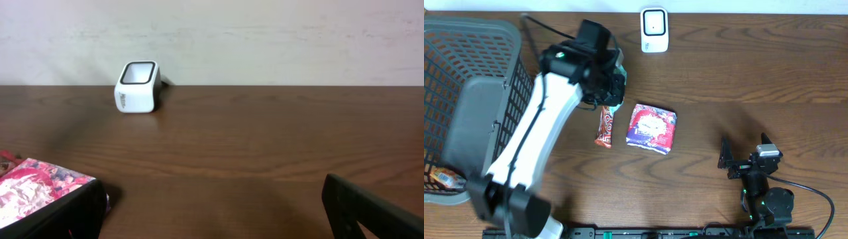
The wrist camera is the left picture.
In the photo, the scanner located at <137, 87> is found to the left of the gripper.
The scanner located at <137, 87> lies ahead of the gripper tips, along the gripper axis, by 37.2 cm.
